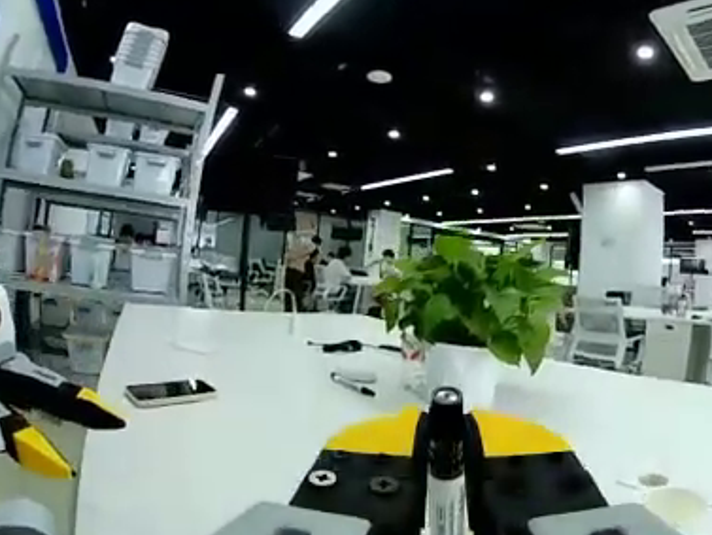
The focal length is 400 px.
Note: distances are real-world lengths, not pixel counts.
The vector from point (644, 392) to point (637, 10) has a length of 248.0 centimeters.
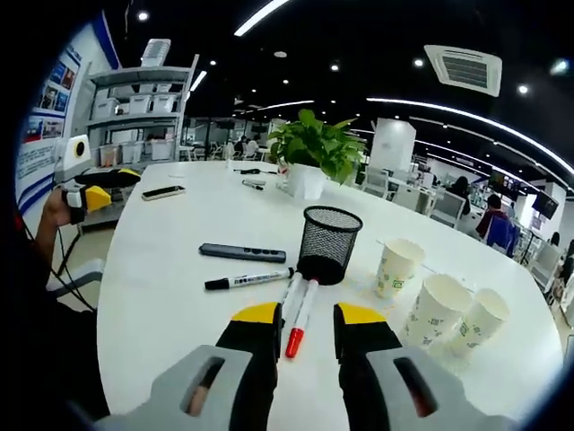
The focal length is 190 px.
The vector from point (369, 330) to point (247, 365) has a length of 5.7 centimeters.
